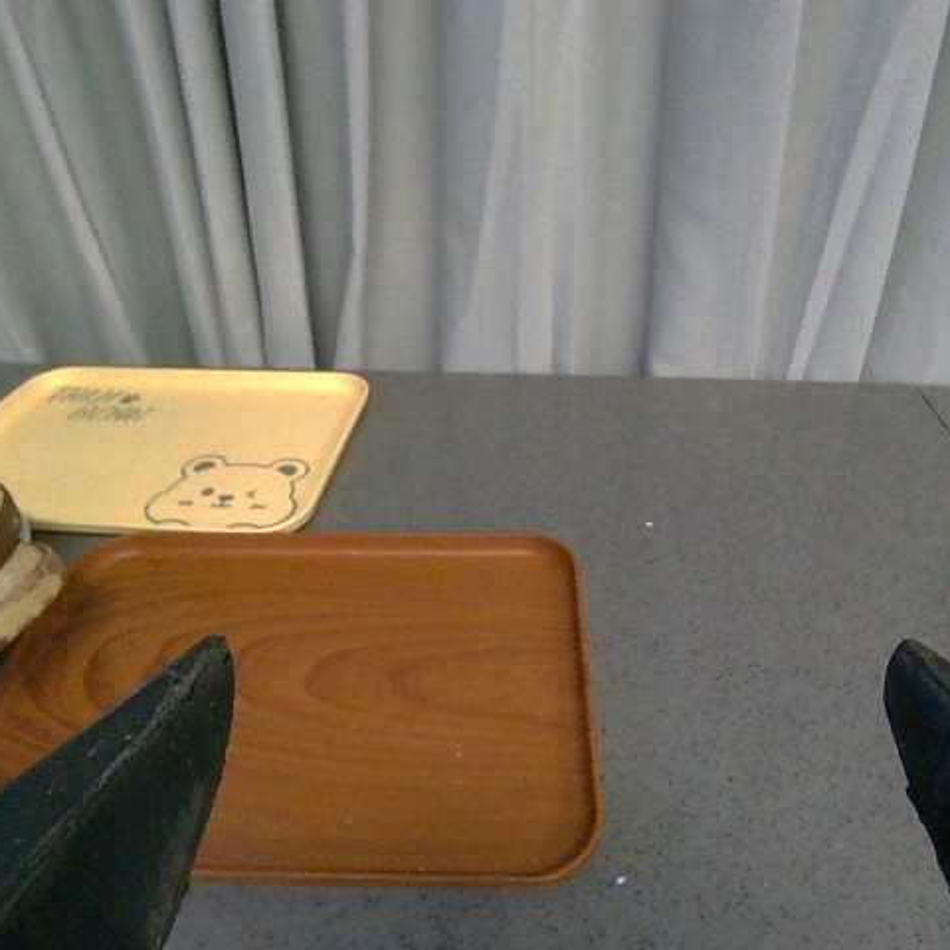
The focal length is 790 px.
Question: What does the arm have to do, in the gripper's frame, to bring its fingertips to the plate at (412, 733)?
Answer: 4.9 cm left, 22.6 cm down and 19.4 cm forward

